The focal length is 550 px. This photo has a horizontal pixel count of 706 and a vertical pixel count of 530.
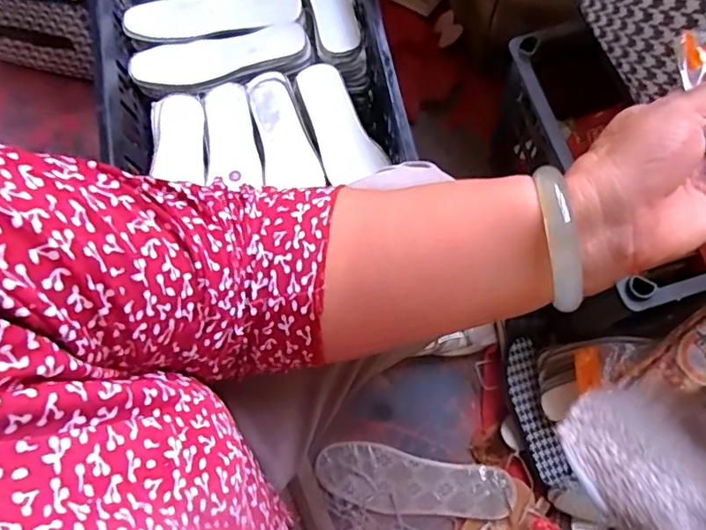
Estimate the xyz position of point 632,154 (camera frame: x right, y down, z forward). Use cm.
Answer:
(13.4, -5.3, 25.4)

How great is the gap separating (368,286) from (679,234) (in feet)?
0.505

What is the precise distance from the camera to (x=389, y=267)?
10.97 inches

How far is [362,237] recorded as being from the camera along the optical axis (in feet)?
0.949

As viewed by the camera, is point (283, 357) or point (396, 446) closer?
point (283, 357)

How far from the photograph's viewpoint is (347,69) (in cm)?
71.8

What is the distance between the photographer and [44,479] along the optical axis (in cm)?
18.5

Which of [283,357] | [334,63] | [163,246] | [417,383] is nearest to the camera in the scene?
[163,246]

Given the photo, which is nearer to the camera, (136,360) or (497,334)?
(136,360)

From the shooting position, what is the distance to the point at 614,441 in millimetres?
263

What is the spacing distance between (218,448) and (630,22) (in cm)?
53.3

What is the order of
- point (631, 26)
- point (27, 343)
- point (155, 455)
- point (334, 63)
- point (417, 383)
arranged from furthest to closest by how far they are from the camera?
point (417, 383), point (334, 63), point (631, 26), point (155, 455), point (27, 343)

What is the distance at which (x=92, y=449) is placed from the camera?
0.204 meters

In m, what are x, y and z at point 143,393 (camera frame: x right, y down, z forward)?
(-0.089, 0.055, 0.239)

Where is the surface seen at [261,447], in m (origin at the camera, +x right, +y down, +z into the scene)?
(-0.071, 0.144, 0.437)

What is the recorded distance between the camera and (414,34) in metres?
0.957

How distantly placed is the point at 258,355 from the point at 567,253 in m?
0.176

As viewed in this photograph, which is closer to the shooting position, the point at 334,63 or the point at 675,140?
the point at 675,140

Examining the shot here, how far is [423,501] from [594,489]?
526mm

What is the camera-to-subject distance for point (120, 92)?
0.722 m

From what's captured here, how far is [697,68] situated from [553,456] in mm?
570

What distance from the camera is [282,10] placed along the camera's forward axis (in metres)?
0.736

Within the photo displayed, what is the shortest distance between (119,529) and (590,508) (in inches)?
25.43
